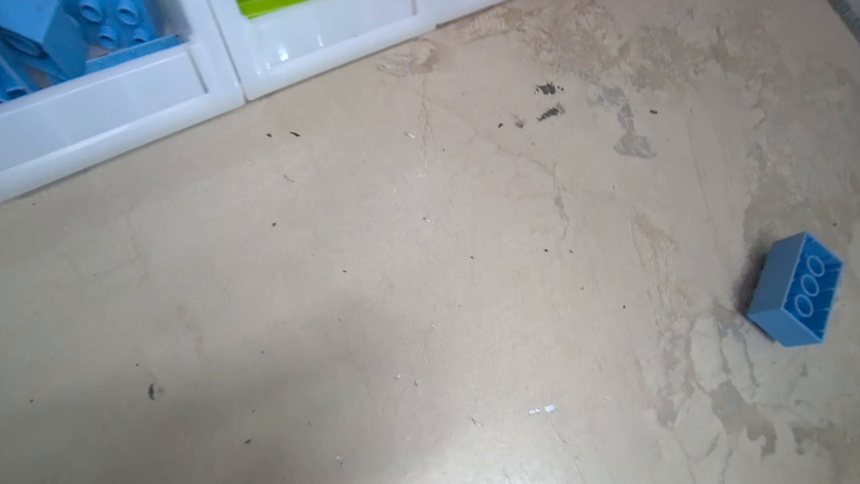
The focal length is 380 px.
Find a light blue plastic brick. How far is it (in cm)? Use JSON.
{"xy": [798, 290], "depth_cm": 23.2}
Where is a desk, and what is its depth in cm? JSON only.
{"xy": [397, 287], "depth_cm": 20.5}
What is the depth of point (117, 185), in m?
0.189
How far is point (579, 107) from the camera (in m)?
0.264
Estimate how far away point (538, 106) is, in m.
0.256
